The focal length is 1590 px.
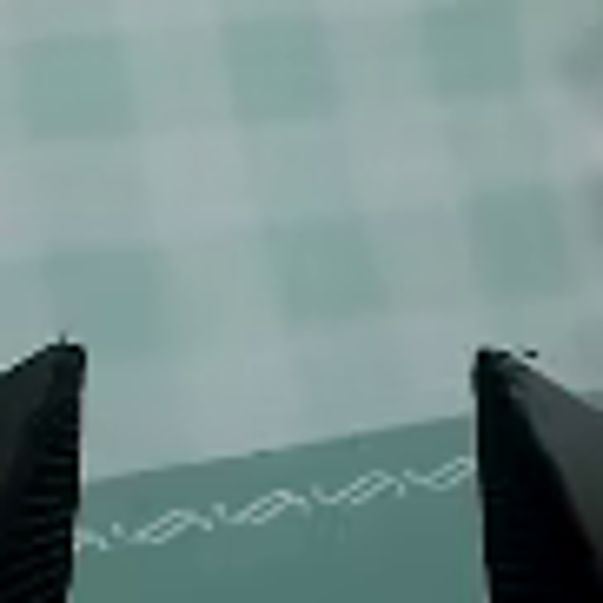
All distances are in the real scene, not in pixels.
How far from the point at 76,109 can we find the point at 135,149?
0.083 ft

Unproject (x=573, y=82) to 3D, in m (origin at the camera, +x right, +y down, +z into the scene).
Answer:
(0.106, -0.085, 0.617)

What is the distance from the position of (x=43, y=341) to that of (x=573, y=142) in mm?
218

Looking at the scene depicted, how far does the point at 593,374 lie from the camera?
1.936 feet

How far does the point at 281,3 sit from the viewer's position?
0.591 metres

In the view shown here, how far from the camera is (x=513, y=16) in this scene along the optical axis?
24.28 inches

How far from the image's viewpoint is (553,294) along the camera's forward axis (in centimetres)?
59.3

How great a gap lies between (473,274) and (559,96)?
84 millimetres

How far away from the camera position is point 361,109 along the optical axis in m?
0.590

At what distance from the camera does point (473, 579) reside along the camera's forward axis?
556mm

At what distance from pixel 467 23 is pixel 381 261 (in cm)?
10.5

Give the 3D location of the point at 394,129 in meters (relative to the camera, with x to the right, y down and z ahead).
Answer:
(0.035, -0.064, 0.592)

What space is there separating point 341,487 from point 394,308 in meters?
0.068

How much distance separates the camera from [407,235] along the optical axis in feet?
1.912

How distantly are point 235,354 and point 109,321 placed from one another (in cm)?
4.5

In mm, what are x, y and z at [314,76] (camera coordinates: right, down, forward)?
(5, -84, 588)

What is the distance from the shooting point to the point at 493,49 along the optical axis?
0.611 metres

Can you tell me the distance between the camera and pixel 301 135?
1.906 feet
